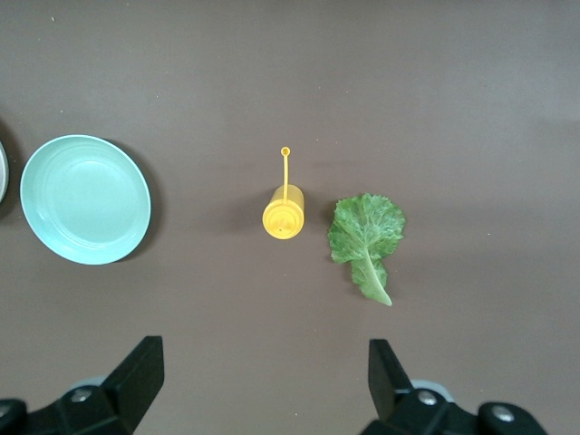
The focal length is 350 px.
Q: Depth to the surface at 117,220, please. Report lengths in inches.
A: approx. 21.6in
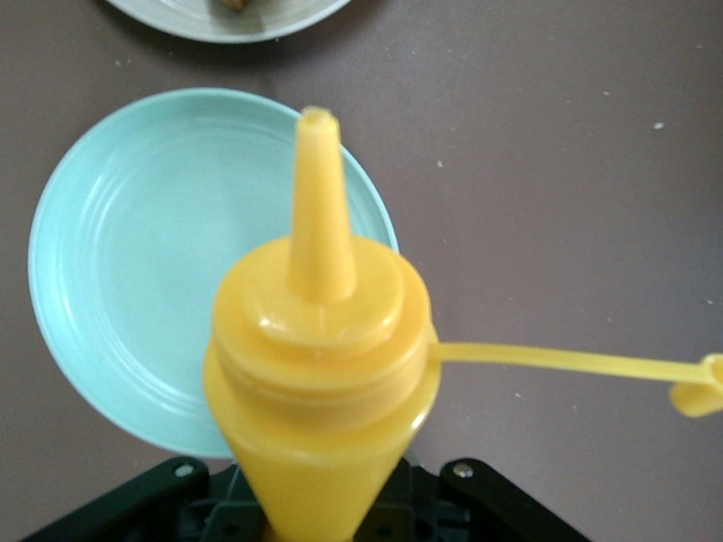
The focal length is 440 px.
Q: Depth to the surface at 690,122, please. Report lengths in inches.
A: approx. 9.7in
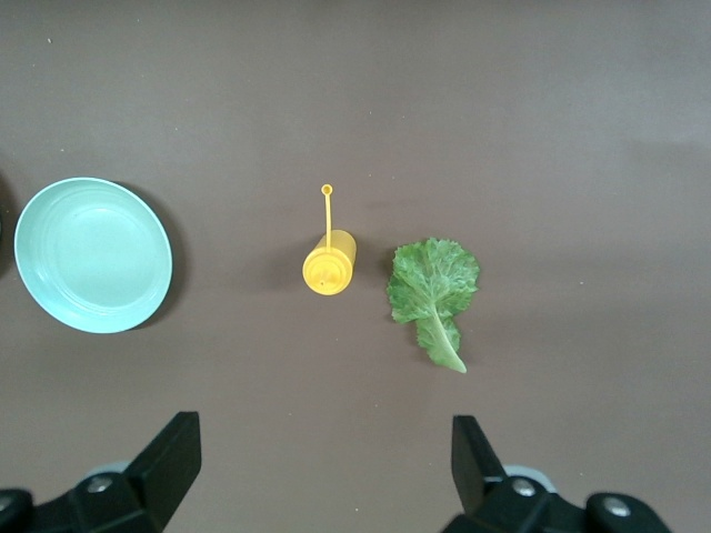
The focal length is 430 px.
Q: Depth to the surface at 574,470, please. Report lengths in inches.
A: approx. 23.7in
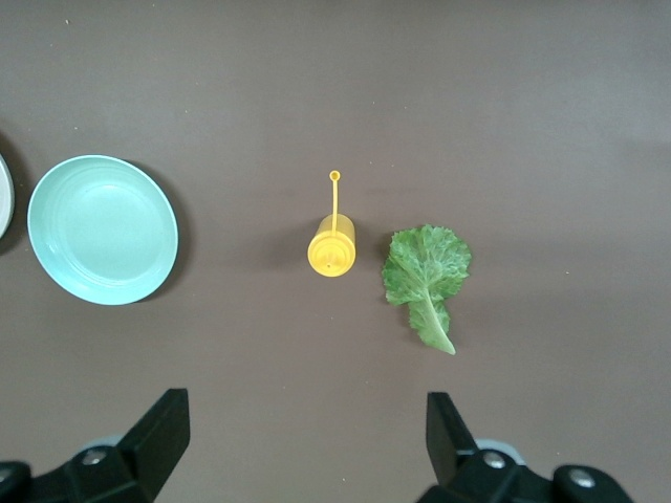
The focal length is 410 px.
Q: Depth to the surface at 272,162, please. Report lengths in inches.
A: approx. 20.7in
